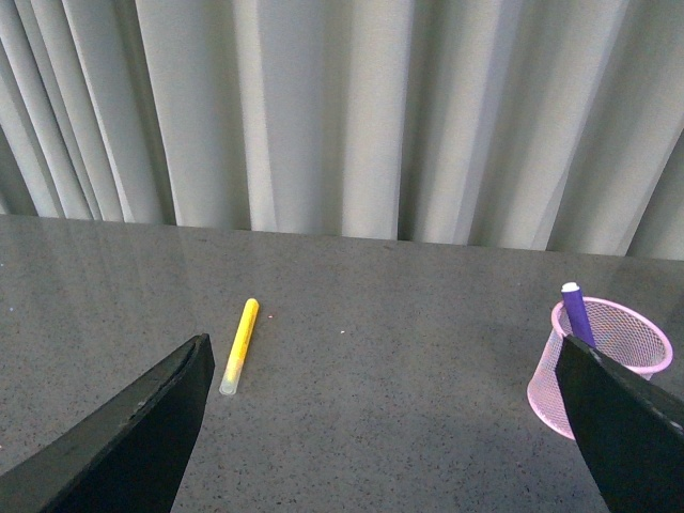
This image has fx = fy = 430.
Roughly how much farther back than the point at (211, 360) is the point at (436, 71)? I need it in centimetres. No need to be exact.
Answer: Around 46 centimeters.
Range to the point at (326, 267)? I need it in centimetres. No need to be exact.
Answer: Around 60 centimeters.
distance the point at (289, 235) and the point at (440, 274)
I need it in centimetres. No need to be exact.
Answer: Around 24 centimeters.
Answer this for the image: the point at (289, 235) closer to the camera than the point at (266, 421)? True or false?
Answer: False.
